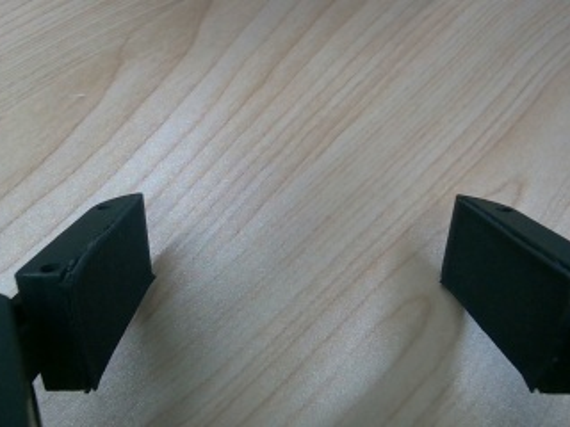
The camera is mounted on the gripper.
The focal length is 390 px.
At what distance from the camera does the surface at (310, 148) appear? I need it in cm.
12.1 cm
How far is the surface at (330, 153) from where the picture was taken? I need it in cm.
12.0 cm
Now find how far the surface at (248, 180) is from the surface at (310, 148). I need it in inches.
0.9 in
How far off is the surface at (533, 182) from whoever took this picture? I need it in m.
0.119 m
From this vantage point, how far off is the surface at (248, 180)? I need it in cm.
11.5 cm
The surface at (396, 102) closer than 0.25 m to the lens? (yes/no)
Yes
